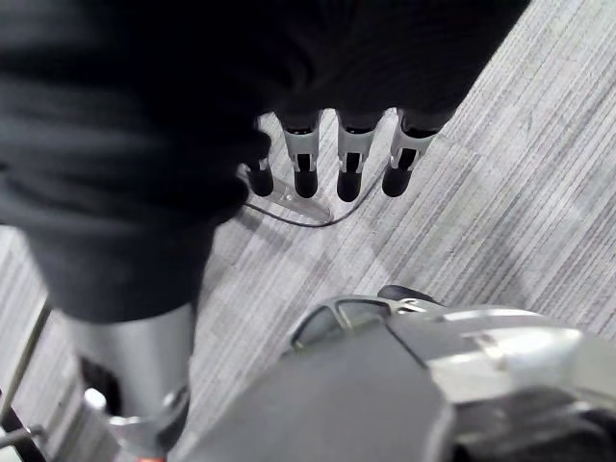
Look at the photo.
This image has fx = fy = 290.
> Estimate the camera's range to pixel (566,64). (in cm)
52.4
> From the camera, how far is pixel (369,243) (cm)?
58.3
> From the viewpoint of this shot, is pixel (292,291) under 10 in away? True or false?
false
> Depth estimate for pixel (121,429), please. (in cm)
8.3
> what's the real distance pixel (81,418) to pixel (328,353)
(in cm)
89.9
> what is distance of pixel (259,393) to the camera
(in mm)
129
